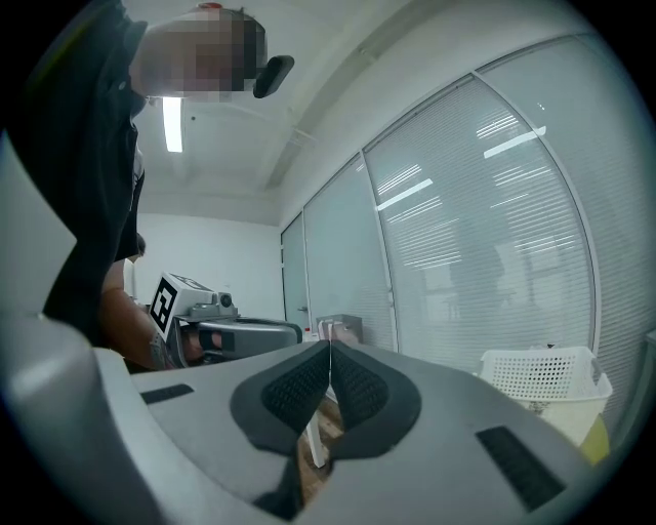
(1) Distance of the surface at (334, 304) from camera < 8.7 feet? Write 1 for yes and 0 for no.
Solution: 1
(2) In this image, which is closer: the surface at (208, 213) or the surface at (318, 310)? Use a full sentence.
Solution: Between the surface at (318, 310) and the surface at (208, 213), the nearer to the camera turns out to be the surface at (318, 310).
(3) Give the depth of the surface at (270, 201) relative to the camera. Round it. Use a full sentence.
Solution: Measured from the camera, the surface at (270, 201) is 9 feet away.
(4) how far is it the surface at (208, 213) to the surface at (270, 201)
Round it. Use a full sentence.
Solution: The straight-line distance between the surface at (208, 213) and the surface at (270, 201) is 4 feet.
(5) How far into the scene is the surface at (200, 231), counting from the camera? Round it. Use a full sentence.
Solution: The z-distance from the camera to the surface at (200, 231) is 7 feet.
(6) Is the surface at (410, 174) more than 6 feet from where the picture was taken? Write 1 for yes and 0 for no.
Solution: 0
